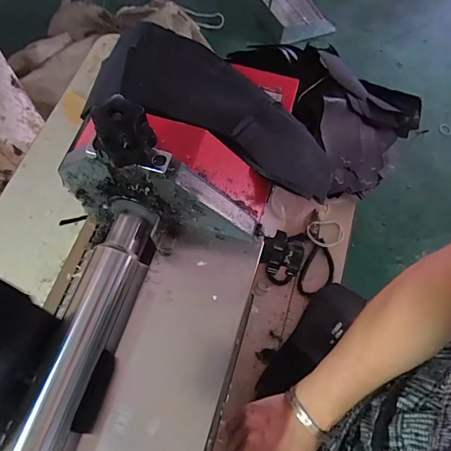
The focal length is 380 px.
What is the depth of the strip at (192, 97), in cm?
43.4
